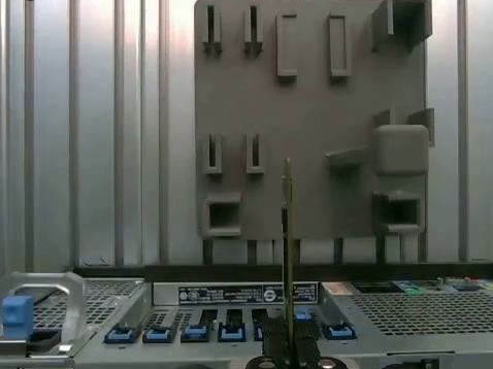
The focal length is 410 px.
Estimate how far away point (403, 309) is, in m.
0.281
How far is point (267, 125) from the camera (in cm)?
36.6
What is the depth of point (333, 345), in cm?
21.5
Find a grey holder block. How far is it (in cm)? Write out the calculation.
Position in the image: (402, 17)
Endpoints: (371, 22), (431, 22)
Span in the image = 431 − 371 = 60 px
Actual span ≈ 5.0 cm
Distance = focal length × actual span ÷ span in the image = 410 × 5.0 ÷ 60 = 34.2 cm
